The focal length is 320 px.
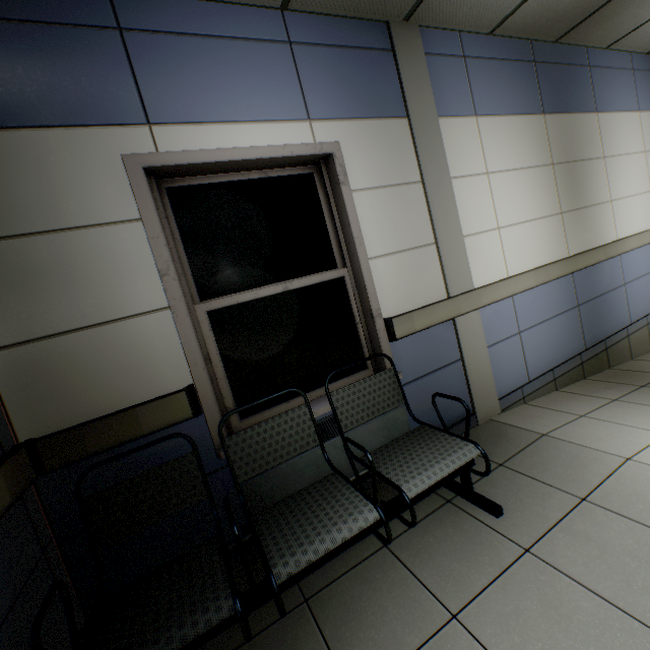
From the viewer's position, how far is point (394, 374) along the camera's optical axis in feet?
7.34

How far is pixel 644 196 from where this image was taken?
413cm

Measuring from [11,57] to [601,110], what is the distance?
5.30m

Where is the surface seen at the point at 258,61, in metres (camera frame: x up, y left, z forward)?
(1.67, 0.42, 2.06)

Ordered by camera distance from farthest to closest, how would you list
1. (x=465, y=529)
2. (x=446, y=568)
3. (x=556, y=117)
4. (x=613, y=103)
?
(x=613, y=103) > (x=556, y=117) > (x=465, y=529) > (x=446, y=568)

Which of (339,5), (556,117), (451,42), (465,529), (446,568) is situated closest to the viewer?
(446,568)

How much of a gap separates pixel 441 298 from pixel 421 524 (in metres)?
1.65

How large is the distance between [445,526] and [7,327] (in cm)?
249

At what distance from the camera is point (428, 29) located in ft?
8.71

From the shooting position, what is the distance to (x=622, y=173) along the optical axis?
391cm

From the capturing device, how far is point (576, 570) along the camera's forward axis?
144 cm

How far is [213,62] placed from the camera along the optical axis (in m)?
1.95

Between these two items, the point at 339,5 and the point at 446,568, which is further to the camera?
the point at 339,5

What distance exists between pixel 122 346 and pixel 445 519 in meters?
2.07

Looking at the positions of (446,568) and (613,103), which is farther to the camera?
(613,103)

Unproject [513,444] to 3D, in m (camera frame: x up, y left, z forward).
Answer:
(-0.89, -1.41, 2.43)

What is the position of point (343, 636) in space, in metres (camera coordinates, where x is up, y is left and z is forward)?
(-1.36, -0.08, 1.42)

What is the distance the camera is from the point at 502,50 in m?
3.03

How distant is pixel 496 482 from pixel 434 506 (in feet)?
1.43

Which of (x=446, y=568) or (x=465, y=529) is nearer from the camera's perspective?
(x=446, y=568)

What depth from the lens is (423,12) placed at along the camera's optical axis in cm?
246

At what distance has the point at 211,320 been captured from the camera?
2049mm

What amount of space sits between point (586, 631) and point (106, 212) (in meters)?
2.80
